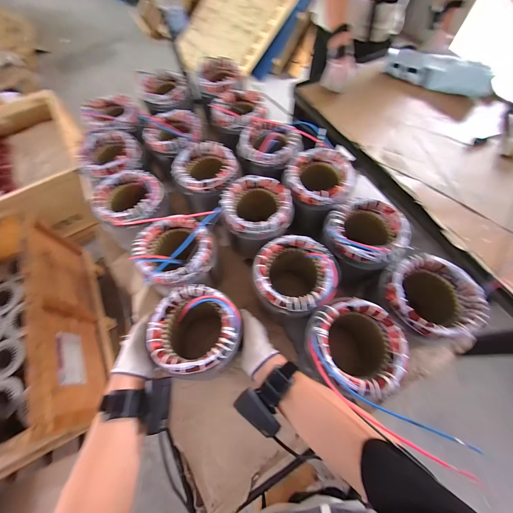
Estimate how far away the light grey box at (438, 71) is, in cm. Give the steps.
Opposite edges: (385, 63), (491, 82)
Physical size ~ 40.3 cm
Size in pixels = sqrt((491 - 385)**2 + (82 - 63)**2) = 108 px
Focal length ~ 230 px
Distance = focal length * physical size / size in pixels = 230 * 40.3 / 108 = 85.8 cm
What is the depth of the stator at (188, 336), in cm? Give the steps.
Opposite edges: (146, 331), (242, 331)
Physical size ~ 18.7 cm
Size in pixels = 242 - 146 = 96 px
Distance = focal length * physical size / size in pixels = 230 * 18.7 / 96 = 44.8 cm
